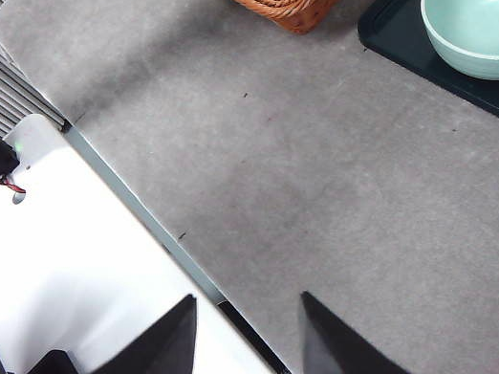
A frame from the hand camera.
the black tray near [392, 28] left or right of hand ... right
the teal bowl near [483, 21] offset from the jaw tips along pointing direction ... 295 millimeters
sideways alignment to the teal bowl ... right: 202 millimeters
fingers to the black tray forward along the gripper's axis ... 332 millimeters
the teal bowl offset above or below gripper aim (wrist camera) ... up: 84 millimeters
Own-frame vertical gripper shift toward the black tray ... up
